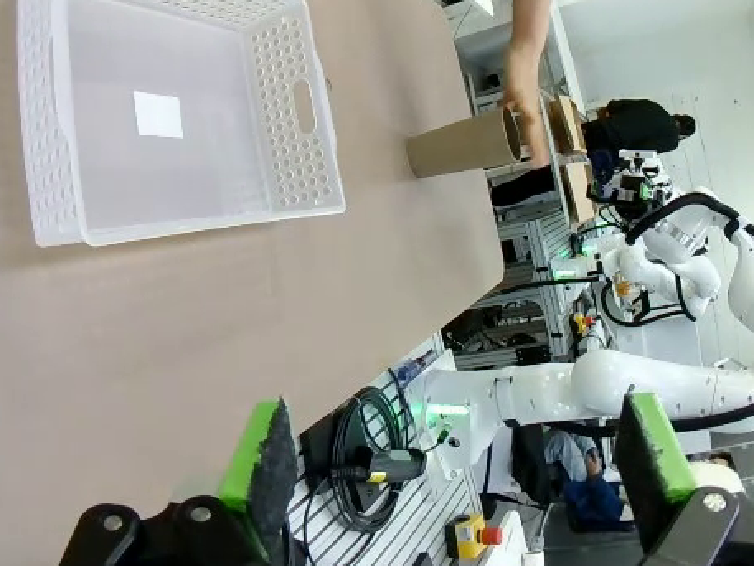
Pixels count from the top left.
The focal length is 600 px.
**Estimate the physical length of the tan cup from the picture. In millimeters, please. Reply in plain English.**
Probably 171mm.

**How far does the tan cup lie from the point of view of this shot, in millimeters? Reply in plain English.**
Looks like 841mm.

**Not the length, the width: how wide is the tan cup, in millimeters? Reply in plain English.**
Approximately 72mm.

